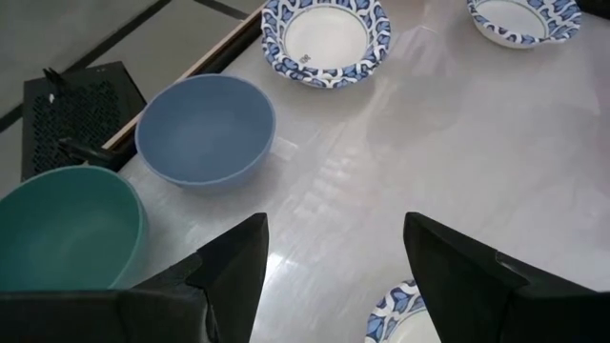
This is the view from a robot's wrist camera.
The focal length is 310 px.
[INFO] more distant of point (386, 302) / point (174, 277): point (386, 302)
[INFO] point (440, 254) distance from viewpoint: 8.1 centimetres
[INFO] point (551, 32)/point (24, 245) closer to camera: point (24, 245)
[INFO] point (174, 277) ↔ point (24, 245) distance: 37.3 centimetres
